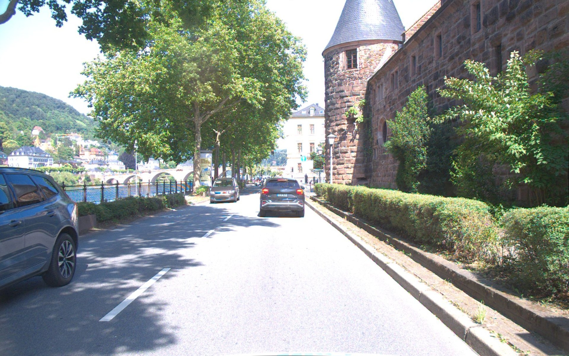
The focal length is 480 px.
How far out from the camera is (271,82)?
39.7m

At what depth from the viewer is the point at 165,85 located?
39323 mm

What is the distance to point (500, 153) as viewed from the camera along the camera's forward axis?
41.9 ft

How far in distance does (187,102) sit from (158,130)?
334 centimetres

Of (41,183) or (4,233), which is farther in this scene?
(41,183)

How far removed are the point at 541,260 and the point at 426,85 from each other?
2189 cm

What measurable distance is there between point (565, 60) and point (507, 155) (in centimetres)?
257

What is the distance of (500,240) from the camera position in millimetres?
5668

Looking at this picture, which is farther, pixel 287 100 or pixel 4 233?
pixel 287 100

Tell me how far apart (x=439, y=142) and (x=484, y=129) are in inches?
362

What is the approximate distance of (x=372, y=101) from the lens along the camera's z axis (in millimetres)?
38197

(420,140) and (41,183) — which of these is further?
(420,140)

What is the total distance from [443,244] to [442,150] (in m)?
13.9

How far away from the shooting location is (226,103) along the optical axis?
43.1 meters

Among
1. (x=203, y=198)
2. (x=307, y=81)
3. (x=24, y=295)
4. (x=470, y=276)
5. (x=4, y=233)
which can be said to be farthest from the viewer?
(x=307, y=81)

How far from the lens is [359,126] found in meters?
38.6

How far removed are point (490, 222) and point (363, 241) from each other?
4.19m

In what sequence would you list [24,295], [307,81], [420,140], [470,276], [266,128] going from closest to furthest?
[470,276]
[24,295]
[420,140]
[307,81]
[266,128]

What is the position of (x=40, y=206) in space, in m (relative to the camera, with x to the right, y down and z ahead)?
(-3.33, 0.40, 6.42)

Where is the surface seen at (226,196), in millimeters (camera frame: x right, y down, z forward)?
(-4129, 1346, 31731)

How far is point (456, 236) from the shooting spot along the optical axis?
730 cm

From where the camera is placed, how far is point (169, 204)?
84.4 ft

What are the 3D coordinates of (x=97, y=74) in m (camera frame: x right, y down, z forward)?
(-15.45, -7.71, 38.57)
